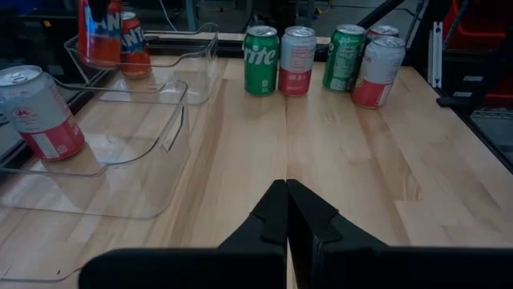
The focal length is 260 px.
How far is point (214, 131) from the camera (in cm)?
44.5
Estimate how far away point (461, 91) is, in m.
0.69
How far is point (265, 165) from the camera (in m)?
0.39
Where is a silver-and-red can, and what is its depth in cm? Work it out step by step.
Pixel: (298, 39)
Edge pixels: (290, 96), (301, 27)
Span in pixels = √((301 - 290)² + (96 - 27)²) = 70 px
Physical span ≈ 12.9 cm
Distance from the camera = focal length · physical span / span in pixels = 260 · 12.9 / 70 = 47.9 cm
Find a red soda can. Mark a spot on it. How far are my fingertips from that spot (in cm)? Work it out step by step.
Where the fingertips would meet: at (282, 192), depth ≈ 11.0 cm
Red soda can: at (134, 47), depth ≈ 52.6 cm
Ahead = object depth - fingertip depth = 52.6 - 11.0 = 41.6 cm
Right of the fingertips ≈ -26.3 cm
Down from the fingertips ≈ -22.1 cm
Straight-line distance = √(ahead² + right² + down²) = √(41.6² + (-26.3)² + (-22.1)²) = 54.0 cm
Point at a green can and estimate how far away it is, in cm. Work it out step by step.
Pixel: (260, 46)
Edge pixels: (260, 26), (260, 95)
Span in pixels = 95 - 26 = 69 px
Physical span ≈ 12.8 cm
Distance from the camera = focal length · physical span / span in pixels = 260 · 12.8 / 69 = 48.2 cm
